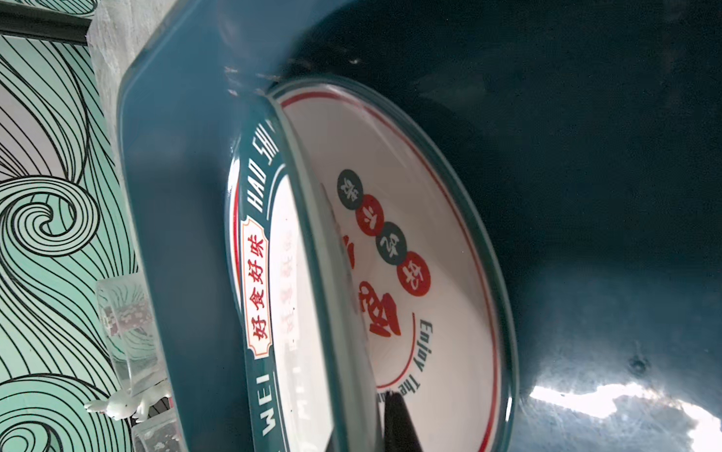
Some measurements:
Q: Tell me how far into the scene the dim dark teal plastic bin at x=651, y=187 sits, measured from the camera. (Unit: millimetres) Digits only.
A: 87
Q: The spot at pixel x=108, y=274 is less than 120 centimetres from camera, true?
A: yep
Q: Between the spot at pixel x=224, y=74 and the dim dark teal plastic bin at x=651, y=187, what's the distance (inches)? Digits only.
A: 6.5
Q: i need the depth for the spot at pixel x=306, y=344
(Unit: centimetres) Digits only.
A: 17.8
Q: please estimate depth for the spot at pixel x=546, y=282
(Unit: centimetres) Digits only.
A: 11.2
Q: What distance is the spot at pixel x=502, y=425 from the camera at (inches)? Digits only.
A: 4.1
